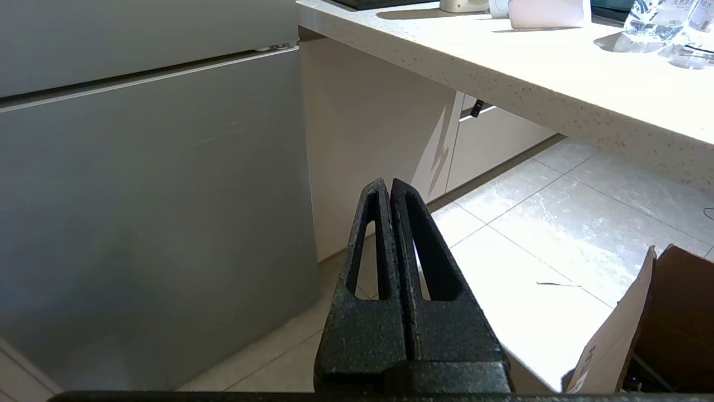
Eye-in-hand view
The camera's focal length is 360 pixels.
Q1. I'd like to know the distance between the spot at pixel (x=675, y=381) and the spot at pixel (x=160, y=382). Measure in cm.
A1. 113.1

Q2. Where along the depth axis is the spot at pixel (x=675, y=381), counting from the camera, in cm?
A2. 75.9

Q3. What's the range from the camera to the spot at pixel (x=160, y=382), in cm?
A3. 80.8

